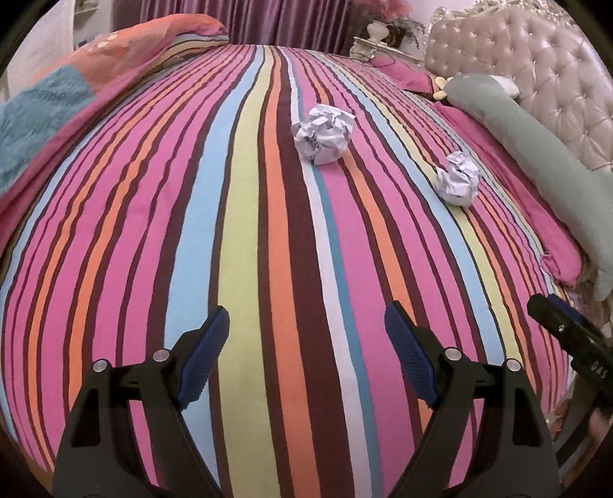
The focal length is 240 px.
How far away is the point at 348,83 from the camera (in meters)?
0.548

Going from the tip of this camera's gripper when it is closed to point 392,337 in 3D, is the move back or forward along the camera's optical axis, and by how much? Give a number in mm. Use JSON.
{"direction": "back", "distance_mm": 31}

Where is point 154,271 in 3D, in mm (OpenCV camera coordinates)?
(-120, 17, 158)

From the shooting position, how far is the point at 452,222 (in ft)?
0.852

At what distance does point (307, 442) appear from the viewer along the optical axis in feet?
0.372

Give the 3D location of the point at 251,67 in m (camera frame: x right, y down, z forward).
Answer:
(-0.156, -0.524, 0.516)

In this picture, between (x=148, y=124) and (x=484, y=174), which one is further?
(x=484, y=174)

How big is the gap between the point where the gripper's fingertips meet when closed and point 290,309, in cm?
3.7

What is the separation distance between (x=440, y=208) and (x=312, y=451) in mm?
297

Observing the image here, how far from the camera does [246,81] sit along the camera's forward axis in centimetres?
41.7

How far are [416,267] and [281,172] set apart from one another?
0.170 metres

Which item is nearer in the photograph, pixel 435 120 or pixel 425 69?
pixel 435 120

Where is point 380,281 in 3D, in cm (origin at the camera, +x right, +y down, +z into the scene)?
(6.3, 2.7, 19.2)

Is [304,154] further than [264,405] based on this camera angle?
Yes

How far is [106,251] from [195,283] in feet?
0.326

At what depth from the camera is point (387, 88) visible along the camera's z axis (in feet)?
2.077

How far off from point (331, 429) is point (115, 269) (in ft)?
0.673

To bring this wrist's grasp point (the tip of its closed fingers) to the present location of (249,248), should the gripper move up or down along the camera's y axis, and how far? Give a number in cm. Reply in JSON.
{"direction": "up", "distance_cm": 3.6}

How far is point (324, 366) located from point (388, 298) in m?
0.077

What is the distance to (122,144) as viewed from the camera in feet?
0.780

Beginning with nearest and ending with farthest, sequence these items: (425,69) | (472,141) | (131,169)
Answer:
(131,169), (472,141), (425,69)

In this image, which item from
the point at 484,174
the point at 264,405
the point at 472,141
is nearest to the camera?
the point at 264,405

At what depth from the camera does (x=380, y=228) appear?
22.7 cm

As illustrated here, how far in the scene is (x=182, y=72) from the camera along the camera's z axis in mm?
448

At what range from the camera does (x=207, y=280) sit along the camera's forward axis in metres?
0.164

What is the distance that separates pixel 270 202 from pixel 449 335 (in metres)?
0.207

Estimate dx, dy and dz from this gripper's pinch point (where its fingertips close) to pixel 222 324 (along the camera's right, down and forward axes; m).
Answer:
(-0.039, 0.000, -0.029)
